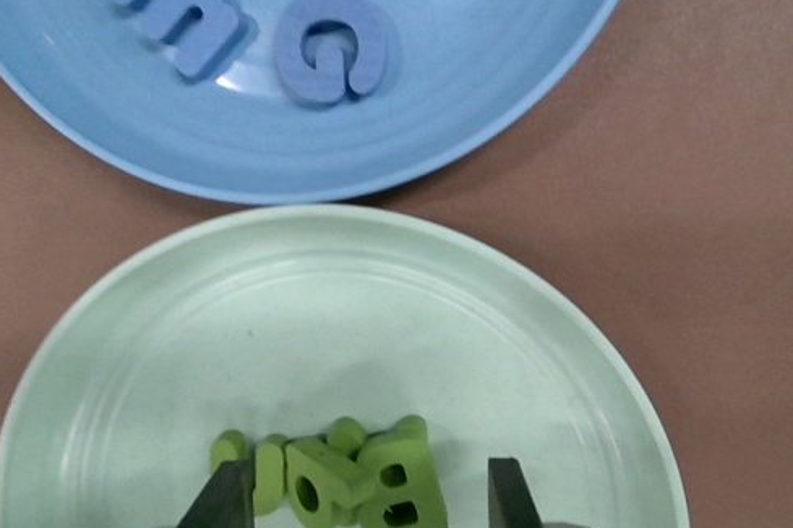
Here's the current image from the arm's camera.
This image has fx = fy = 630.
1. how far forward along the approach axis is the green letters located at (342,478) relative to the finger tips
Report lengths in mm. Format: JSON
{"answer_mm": 11}
